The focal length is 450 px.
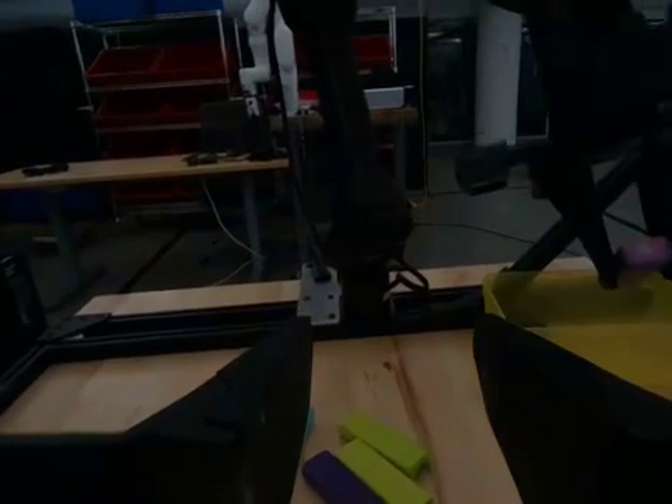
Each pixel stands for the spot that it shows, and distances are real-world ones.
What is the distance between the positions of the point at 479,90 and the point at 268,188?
11.170 ft

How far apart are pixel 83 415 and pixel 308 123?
2050mm

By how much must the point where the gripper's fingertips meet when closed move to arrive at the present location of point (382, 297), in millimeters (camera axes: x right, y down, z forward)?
(39, 32, 406)

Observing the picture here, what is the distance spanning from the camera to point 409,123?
2312 millimetres

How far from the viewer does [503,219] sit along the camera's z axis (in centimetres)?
347.3

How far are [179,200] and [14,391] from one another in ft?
11.057

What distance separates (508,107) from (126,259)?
4.473 m

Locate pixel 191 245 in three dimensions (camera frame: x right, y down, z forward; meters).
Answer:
(-1.096, -0.047, 3.476)

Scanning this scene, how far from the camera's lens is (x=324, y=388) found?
0.430 metres

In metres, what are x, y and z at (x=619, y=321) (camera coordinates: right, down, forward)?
(0.308, 0.075, 0.478)

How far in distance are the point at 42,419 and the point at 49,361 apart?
0.345 ft

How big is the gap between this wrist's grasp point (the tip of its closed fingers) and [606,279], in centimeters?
22.9

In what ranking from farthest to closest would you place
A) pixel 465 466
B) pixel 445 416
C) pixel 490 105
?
pixel 490 105 > pixel 445 416 > pixel 465 466

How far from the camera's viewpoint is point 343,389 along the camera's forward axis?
0.425m

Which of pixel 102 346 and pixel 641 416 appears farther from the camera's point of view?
pixel 102 346

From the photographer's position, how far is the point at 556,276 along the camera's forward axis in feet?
1.603

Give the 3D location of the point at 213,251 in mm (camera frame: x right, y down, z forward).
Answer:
(-879, -4, 3293)

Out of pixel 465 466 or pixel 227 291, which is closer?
pixel 465 466

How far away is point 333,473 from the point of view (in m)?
0.314

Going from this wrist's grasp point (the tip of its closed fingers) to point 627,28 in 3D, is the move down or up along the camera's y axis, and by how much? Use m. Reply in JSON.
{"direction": "up", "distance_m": 0.138}

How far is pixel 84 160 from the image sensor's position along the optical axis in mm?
3609

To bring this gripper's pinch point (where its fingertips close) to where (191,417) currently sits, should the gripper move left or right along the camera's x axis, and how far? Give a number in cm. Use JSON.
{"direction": "left", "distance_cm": 3.3}

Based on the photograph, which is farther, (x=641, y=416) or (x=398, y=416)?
(x=398, y=416)

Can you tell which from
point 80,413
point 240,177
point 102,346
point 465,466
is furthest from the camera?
point 240,177

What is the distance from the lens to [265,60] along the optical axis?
2286 mm

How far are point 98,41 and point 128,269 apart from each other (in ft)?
6.148

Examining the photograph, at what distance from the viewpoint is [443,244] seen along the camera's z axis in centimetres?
306.8
